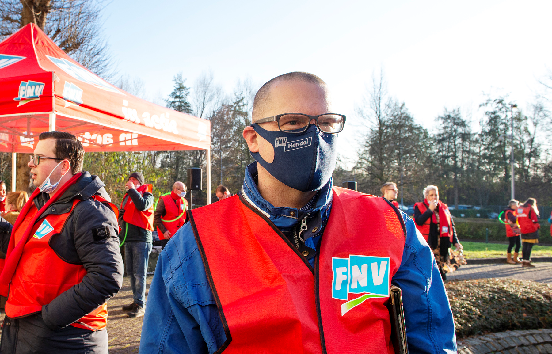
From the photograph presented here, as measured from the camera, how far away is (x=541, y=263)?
1285cm

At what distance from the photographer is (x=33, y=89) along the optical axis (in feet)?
15.3

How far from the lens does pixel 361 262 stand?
1.41 m

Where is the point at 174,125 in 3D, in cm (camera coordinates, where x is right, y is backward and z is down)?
(-176, -688, -89)

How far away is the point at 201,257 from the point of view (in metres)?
1.42

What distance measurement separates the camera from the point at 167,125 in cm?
669

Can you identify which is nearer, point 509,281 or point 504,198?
point 509,281

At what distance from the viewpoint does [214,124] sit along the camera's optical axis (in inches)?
1383

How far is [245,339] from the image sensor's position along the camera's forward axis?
1286mm

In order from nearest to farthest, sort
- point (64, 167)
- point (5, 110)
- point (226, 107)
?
1. point (64, 167)
2. point (5, 110)
3. point (226, 107)

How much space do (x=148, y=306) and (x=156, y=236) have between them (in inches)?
403

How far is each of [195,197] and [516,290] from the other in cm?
3472

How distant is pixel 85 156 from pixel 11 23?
5000 millimetres

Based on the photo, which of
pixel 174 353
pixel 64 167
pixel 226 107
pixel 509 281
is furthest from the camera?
pixel 226 107

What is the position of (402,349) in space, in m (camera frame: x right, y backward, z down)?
(0.44, -1.36, 0.60)

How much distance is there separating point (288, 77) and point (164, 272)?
0.86m

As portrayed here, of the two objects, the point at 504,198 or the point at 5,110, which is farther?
the point at 504,198

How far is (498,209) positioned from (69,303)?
4246 cm

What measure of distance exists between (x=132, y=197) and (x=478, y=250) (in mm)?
16116

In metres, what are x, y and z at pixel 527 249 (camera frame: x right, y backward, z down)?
(7.77, -11.91, 2.25)

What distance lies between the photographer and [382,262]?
4.64 feet

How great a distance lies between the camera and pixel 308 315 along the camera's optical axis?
51.2 inches

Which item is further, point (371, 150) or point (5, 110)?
point (371, 150)
